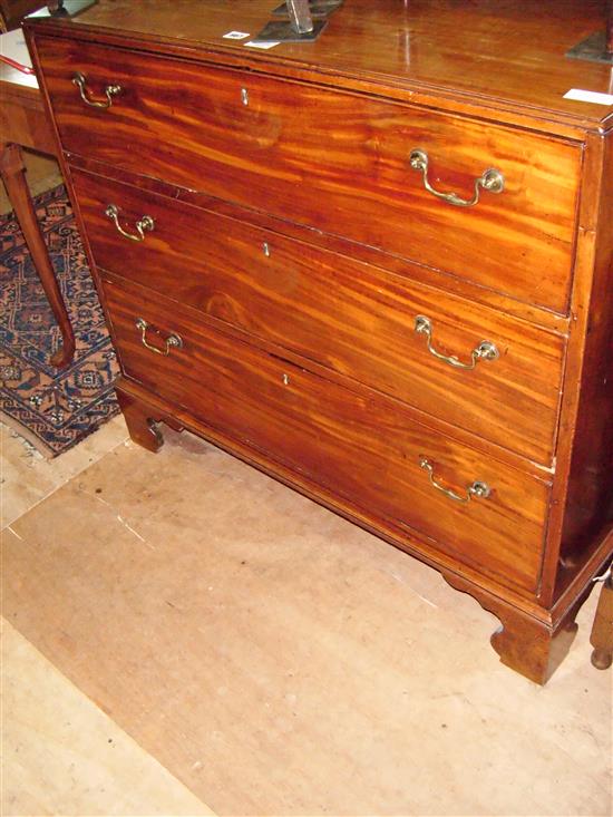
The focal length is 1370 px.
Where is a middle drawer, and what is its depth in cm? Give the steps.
Location: (339, 313)
Endpoints: (78, 200), (556, 404)
Span in pixels = sqrt((556 - 78)^2 + (404 - 200)^2) = 520 px
Physical span: about 75.5 cm
Distance from the camera = focal length * physical span / span in pixels = 1370 * 75.5 / 520 = 198.9 cm
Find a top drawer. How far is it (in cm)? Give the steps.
Location: (331, 162)
Endpoints: (46, 81), (572, 233)
Span in pixels = sqrt((572 - 46)^2 + (233 - 81)^2) = 548 px
Physical span: about 73.6 cm
Distance from the camera = focal length * physical span / span in pixels = 1370 * 73.6 / 548 = 184.0 cm
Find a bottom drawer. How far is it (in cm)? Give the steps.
Location: (337, 438)
Endpoints: (106, 304), (541, 545)
Span in pixels = sqrt((541 - 106)^2 + (545 - 304)^2) = 497 px
Physical span: about 79.0 cm
Distance from the camera = focal length * physical span / span in pixels = 1370 * 79.0 / 497 = 217.8 cm
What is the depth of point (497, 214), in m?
1.702
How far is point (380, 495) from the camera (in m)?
2.176
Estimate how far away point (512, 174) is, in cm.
166.3
